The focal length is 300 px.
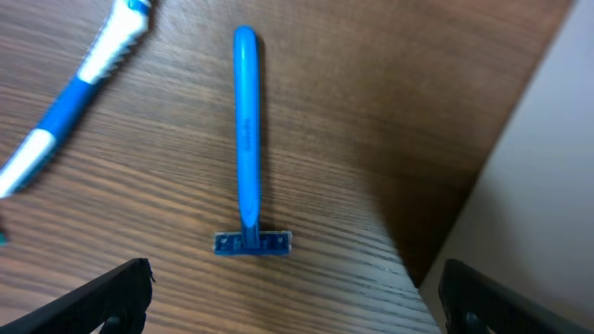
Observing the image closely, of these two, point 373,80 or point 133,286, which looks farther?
point 373,80

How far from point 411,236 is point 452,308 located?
0.092 meters

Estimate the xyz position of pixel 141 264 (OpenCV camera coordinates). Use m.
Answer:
(-0.047, 0.029, 0.090)

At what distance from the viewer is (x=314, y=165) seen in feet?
0.519

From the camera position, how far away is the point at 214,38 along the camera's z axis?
0.442 ft

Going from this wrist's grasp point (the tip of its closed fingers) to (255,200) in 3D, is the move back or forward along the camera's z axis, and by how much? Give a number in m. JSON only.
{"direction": "forward", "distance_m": 0.051}

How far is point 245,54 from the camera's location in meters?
0.128

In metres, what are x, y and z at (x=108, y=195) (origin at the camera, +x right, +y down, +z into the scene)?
(-0.100, 0.014, 0.157)

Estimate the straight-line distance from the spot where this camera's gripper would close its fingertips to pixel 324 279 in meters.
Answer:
0.098

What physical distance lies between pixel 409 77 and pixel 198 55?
100 millimetres

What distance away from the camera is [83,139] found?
0.146 meters

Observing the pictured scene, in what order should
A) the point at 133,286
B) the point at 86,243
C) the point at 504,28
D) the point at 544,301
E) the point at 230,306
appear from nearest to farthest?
the point at 133,286 → the point at 544,301 → the point at 504,28 → the point at 86,243 → the point at 230,306

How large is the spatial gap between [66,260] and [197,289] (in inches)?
2.93

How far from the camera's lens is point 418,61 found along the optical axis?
0.470 feet

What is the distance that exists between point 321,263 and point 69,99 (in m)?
0.152

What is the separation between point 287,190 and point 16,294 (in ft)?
0.562

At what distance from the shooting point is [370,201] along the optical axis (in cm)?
16.8

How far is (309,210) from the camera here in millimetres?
167

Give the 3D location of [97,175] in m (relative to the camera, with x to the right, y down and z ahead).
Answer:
(-0.102, 0.004, 0.153)

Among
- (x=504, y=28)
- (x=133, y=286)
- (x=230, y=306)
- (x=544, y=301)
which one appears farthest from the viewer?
(x=230, y=306)

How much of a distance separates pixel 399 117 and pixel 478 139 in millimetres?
46

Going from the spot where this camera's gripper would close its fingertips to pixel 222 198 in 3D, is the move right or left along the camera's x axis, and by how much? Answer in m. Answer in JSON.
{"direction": "left", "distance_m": 0.039}

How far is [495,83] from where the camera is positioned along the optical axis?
14.9 cm

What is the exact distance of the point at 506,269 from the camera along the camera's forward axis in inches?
5.26

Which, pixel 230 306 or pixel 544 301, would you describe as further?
pixel 230 306

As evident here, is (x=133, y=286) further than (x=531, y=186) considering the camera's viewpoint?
No

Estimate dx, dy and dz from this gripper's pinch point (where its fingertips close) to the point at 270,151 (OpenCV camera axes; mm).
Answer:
(-13, -42, 59)
